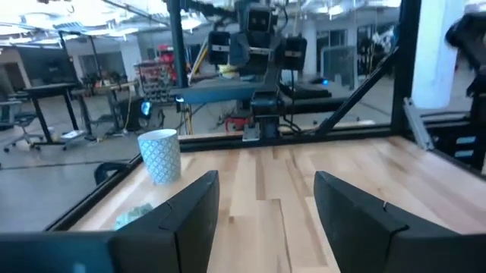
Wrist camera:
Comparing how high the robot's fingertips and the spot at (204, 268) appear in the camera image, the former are higher.
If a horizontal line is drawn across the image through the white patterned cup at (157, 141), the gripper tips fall below it.
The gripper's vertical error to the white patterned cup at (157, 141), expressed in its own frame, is 4.7 inches down.
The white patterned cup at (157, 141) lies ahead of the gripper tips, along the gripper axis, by 14.6 inches.
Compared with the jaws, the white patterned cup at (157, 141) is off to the left.
